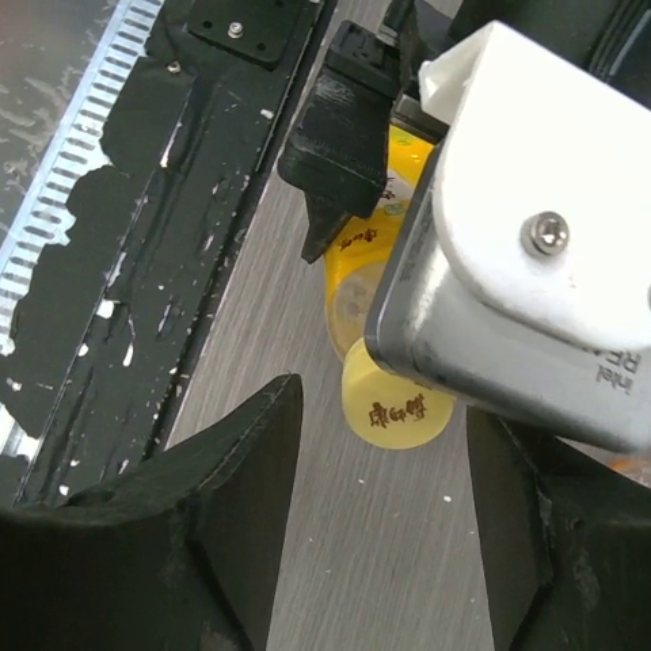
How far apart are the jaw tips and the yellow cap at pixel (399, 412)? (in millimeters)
Approximately 10 mm.
